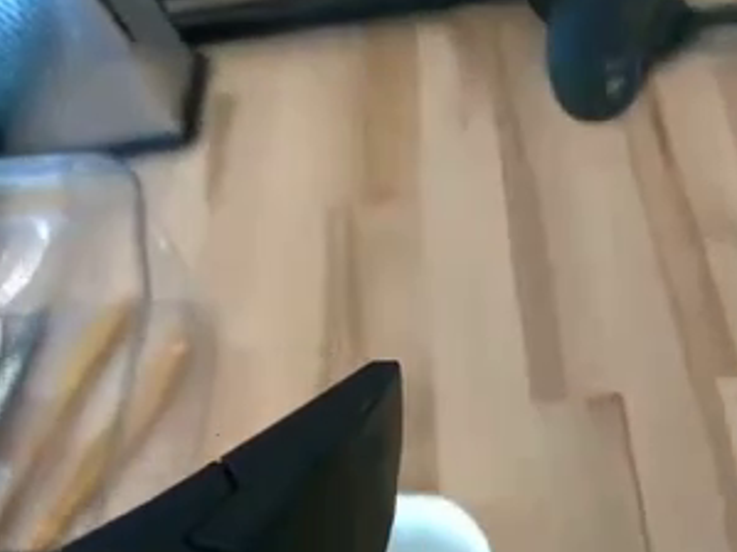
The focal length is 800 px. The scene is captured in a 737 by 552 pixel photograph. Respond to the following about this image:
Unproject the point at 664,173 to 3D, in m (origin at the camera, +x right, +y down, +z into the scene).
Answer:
(0.160, -0.056, 0.414)

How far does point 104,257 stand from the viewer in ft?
1.566

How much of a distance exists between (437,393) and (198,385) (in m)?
0.122

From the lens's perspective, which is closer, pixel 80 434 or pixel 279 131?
pixel 80 434

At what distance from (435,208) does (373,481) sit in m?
0.354

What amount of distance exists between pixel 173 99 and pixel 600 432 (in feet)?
1.035

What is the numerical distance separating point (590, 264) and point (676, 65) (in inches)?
5.81

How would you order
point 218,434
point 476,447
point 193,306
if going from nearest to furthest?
1. point 476,447
2. point 218,434
3. point 193,306

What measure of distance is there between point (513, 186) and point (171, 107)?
0.209 meters

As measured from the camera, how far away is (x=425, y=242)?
1.409 ft

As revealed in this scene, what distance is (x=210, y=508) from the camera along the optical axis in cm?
7.0

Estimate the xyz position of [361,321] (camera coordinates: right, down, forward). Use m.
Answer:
(-0.002, 0.023, 0.415)

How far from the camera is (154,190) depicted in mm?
495

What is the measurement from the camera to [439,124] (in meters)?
0.470

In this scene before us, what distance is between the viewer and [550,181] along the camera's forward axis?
43.0cm

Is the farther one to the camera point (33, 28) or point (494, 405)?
point (33, 28)

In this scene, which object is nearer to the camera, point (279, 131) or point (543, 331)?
point (543, 331)

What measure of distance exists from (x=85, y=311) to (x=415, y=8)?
27.1cm

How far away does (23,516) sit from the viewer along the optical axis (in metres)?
0.402

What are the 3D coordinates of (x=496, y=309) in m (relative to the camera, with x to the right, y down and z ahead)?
(0.065, 0.017, 0.399)

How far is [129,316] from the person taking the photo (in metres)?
0.450

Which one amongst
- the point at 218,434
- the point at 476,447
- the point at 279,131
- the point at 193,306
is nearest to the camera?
the point at 476,447

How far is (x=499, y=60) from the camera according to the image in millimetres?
485
